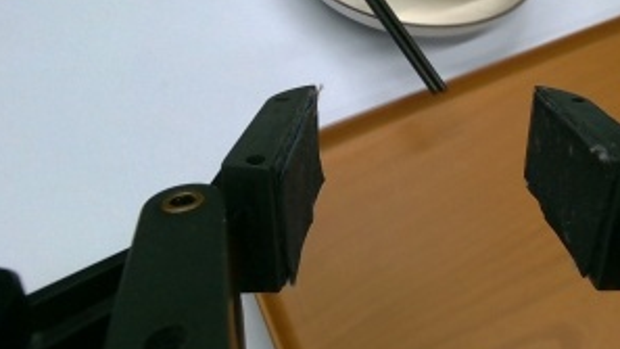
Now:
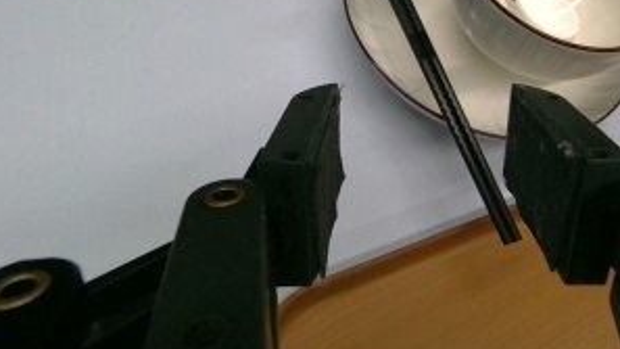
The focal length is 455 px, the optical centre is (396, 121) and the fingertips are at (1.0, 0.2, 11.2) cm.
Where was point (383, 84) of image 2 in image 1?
[331, 17]
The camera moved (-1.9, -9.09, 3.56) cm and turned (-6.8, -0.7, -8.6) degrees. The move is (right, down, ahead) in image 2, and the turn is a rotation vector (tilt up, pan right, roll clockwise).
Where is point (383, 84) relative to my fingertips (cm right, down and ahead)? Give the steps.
Same point in image 1: (331, 17)
Lens distortion: small
Corrected for the turn = (331, 17) rotated by (6.8, 0.7, 8.6) degrees = (355, -50)
Disparity in y = -50 − 84 = -134 px
Pixels from centre = -50 − 121 = -171 px
Depth = (focal length × move down − pixels from centre × move ahead) ÷ disparity = (455 × (-9.09) − (-171) × 3.56) ÷ (-134) = (-4135.95 − (-608.76)) ÷ (-134) = -3527.19 ÷ (-134) = 26.3 cm
Right of the camera = (x − centre x) × depth ÷ focal length = (383 − 396) × 26.3 ÷ 455 = -0.8 cm
Down from the camera = (y − centre y) × depth ÷ focal length = (84 − 121) × 26.3 ÷ 455 = -2.1 cm
From the fingertips = (right, down, depth) − fingertips = (-0.8, -2.1, 26.3) − (1.0, 0.2, 11.2) = (-1.8, -2.3, 15.1) cm
If I closed now, would that point be between the fingertips? no
